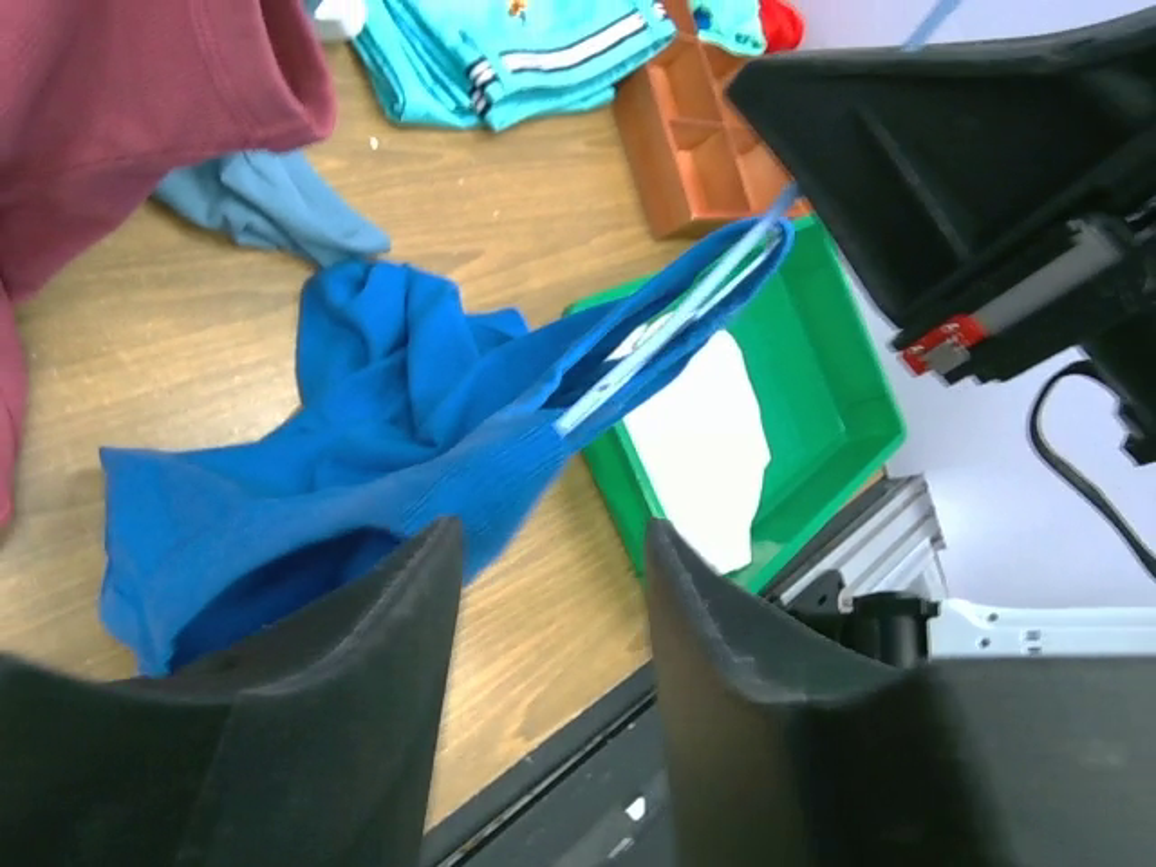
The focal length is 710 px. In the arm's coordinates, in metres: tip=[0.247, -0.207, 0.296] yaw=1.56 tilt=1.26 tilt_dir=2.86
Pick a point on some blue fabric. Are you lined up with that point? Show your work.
Blue fabric: pixel (262, 197)
Going straight down, the gripper lands at: (228, 602)
Error right in the image ≈ -0.018 m (as if seen from straight overhead; perspective puts the point's pixel right of the landing spot)
Error up in the image ≈ 0.212 m
Image right, in the arm's axes = (cos(yaw), sin(yaw)) = (cos(1.56), sin(1.56)) = (0.011, 1.000)
Image up, in the arm's axes = (-sin(yaw), cos(yaw)) = (-1.000, 0.011)
Move = error right × image right + error up × image up = -0.018 × (0.011, 1.000) + 0.212 × (-1.000, 0.011) = (-0.212, -0.016) m
New position = tip + move = (0.247, -0.207) + (-0.212, -0.016) = (0.035, -0.223) m
Length of the move = √((-0.212)² + (-0.016)²) = 0.213 m
Lined up (within 0.02 m)? 0.213 ≥ 0.02, so no
